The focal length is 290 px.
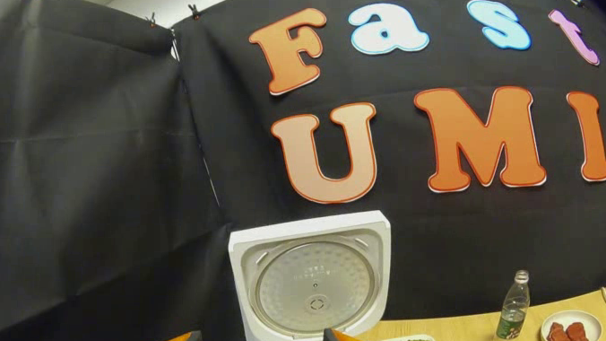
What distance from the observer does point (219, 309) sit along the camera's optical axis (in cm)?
87.7

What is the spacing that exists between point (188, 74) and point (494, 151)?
113.4 cm

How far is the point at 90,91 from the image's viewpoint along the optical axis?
0.627m

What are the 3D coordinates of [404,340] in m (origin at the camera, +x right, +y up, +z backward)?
(0.273, -0.449, -0.555)

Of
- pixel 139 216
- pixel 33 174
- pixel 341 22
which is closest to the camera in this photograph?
pixel 33 174

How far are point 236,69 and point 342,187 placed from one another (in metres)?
0.626

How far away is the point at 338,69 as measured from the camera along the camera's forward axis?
826mm

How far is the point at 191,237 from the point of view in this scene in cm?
83.5

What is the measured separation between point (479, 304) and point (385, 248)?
549mm

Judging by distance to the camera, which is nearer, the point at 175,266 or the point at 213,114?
the point at 175,266

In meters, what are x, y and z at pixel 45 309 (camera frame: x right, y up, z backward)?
(-0.515, -0.293, -0.332)

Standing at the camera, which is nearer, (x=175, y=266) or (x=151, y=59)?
(x=175, y=266)

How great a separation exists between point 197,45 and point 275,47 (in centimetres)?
39.6

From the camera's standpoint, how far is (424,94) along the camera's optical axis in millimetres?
711

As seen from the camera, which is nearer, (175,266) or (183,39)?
(175,266)

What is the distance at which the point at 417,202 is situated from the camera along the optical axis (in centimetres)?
73.1

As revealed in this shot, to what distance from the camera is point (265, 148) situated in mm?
962

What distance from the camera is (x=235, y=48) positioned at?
999 millimetres

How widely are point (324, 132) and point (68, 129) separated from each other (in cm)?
70.6

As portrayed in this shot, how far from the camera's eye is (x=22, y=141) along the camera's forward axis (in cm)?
39.6

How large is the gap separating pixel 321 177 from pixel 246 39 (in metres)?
0.656

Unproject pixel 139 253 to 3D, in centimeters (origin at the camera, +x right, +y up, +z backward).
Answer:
(-42.4, -23.4, -62.6)

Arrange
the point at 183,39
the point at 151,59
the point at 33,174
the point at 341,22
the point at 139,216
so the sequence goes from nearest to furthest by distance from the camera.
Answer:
the point at 33,174
the point at 139,216
the point at 341,22
the point at 151,59
the point at 183,39
